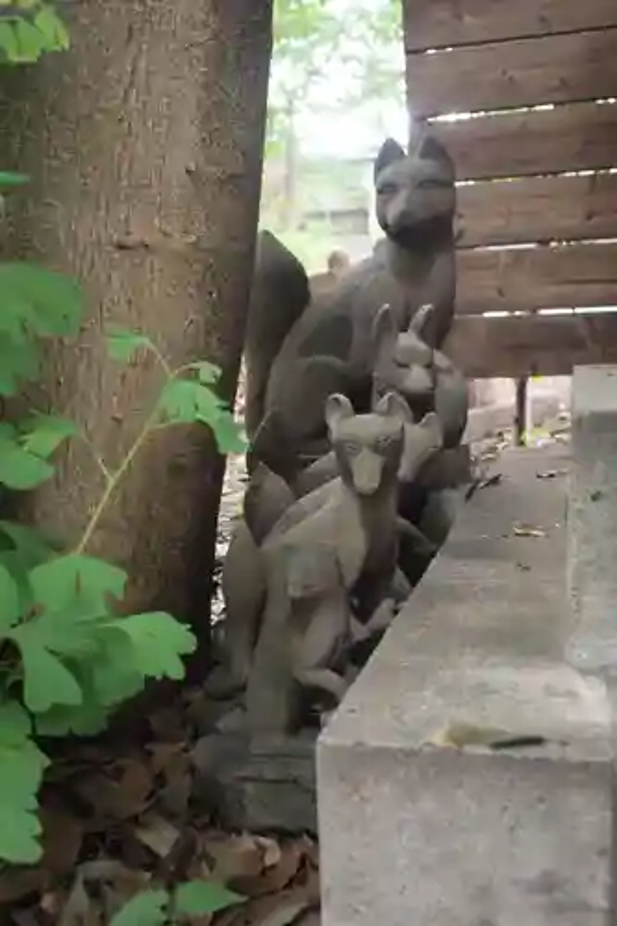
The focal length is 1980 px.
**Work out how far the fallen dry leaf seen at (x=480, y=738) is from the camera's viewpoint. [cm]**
140.3 centimeters

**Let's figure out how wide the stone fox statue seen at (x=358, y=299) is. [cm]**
21.0 centimeters

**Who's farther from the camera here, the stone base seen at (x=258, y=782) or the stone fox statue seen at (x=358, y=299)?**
the stone fox statue

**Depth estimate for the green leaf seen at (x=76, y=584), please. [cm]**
148.9 centimeters

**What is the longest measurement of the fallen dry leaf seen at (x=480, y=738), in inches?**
3.2 inches

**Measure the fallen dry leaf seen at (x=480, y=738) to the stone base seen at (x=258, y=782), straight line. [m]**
0.396 meters

